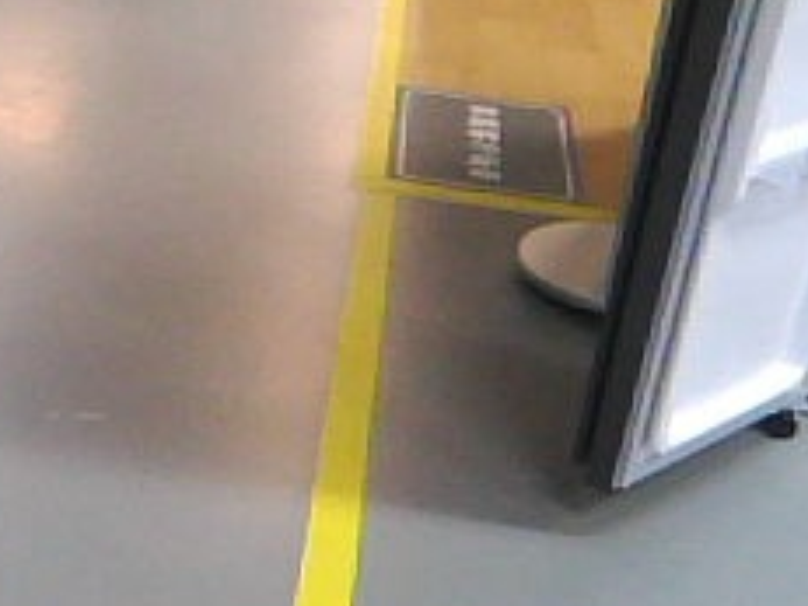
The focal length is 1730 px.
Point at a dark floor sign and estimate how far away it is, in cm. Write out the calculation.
Position in the image: (480, 145)
Edge pixels: (395, 132), (575, 156)
Size in the image = √((575 - 395)² + (156 - 132)²) = 182 px
Actual size ≈ 29.1 cm
Depth = focal length · actual size / size in the image = 1730 · 29.1 / 182 = 276.6 cm
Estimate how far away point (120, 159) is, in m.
2.591
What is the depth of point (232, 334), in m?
2.130
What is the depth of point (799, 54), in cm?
164.2
